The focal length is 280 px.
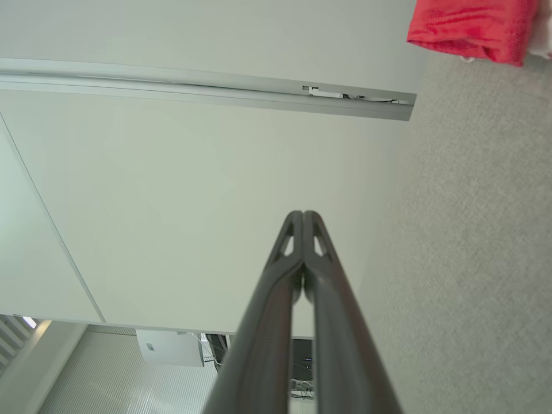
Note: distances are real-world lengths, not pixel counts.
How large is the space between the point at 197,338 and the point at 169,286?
2.936 ft

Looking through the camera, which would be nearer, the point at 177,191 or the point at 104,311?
the point at 177,191

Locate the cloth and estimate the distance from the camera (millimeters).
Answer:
[469, 23], 153 millimeters

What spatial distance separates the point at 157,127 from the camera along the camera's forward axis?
722mm

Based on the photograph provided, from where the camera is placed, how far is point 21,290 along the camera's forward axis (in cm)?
123.8

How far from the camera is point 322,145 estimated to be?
0.69 m

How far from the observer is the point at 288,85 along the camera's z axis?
0.62 metres

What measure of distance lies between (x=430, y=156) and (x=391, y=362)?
0.795 ft

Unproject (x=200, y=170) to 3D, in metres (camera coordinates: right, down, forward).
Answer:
(-0.198, -0.099, 0.781)

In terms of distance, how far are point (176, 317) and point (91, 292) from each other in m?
0.34

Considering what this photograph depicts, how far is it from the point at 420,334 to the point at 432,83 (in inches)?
10.14

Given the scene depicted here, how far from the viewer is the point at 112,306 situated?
1.23 metres

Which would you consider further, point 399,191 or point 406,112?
point 406,112

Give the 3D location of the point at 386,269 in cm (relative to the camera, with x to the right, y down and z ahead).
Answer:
(14.9, 8.5, 36.8)

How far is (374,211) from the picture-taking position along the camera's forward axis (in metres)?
0.79

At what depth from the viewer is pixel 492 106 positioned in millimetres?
176

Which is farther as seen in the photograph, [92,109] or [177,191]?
[177,191]

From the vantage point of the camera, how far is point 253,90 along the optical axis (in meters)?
0.65
